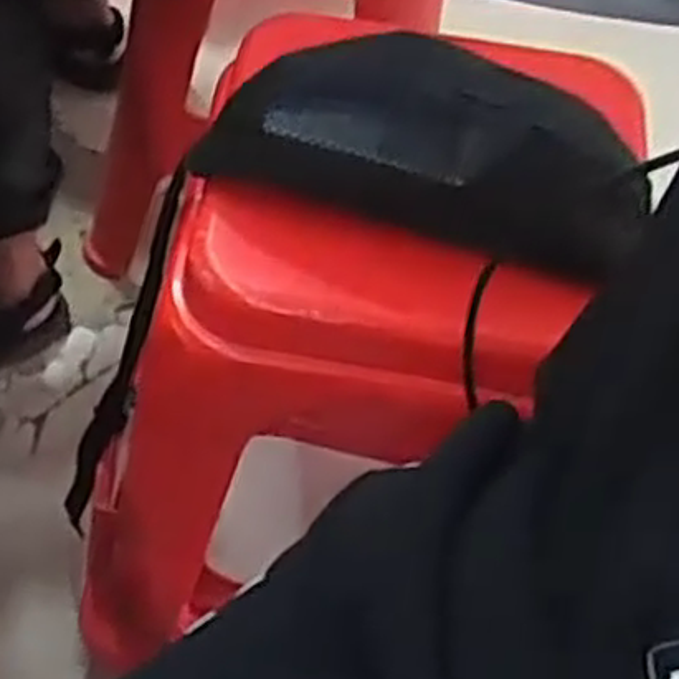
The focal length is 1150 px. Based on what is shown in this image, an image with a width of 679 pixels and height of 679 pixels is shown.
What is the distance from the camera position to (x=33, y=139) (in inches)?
41.33

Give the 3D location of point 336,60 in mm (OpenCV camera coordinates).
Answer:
(-3, -167, 702)

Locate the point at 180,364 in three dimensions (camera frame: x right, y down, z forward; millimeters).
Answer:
(-101, 16, 731)

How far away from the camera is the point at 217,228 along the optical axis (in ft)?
2.26

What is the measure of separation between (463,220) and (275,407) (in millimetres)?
166

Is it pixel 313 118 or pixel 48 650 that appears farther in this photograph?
pixel 48 650

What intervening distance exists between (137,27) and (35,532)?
518mm

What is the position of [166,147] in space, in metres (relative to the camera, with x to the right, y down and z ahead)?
(-0.191, -0.210, 1.260)

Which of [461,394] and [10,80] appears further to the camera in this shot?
[10,80]

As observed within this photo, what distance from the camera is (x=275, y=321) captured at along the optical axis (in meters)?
0.69

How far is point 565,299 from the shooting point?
27.00 inches

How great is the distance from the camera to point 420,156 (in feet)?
2.21

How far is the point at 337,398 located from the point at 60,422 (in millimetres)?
563

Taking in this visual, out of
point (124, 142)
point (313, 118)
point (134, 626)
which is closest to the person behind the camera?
point (313, 118)

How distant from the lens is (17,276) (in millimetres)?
1191

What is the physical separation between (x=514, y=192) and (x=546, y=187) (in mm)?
17

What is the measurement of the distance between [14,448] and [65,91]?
515mm

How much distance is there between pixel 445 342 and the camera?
2.286ft

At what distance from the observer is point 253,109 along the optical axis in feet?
2.30

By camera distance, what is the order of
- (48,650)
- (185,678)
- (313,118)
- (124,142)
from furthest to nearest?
1. (124,142)
2. (48,650)
3. (313,118)
4. (185,678)

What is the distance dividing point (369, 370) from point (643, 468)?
0.40m

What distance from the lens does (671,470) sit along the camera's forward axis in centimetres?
31.2
